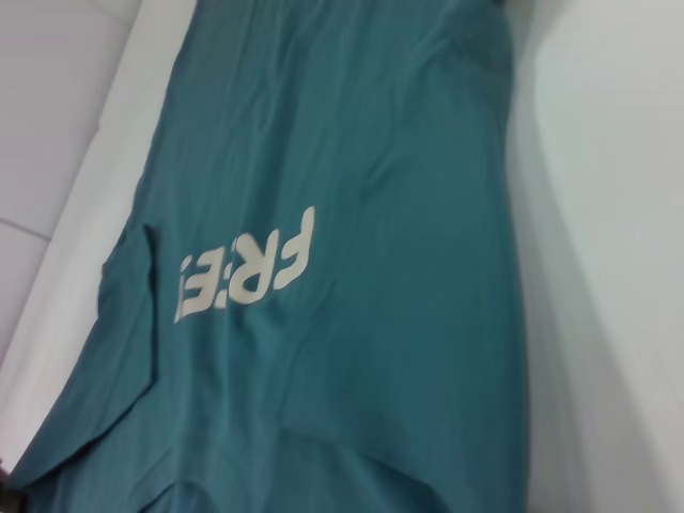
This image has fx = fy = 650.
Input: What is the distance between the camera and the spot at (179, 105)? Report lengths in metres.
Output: Around 0.681 metres.
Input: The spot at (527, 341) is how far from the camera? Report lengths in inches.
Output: Roughly 9.7 inches.
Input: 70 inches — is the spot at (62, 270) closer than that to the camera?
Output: yep
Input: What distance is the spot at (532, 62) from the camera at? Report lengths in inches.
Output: Depth: 11.6 inches.
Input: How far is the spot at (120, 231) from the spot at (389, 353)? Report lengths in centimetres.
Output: Looks like 50.0 centimetres.
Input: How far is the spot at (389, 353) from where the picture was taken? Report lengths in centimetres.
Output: Depth: 27.9 centimetres.
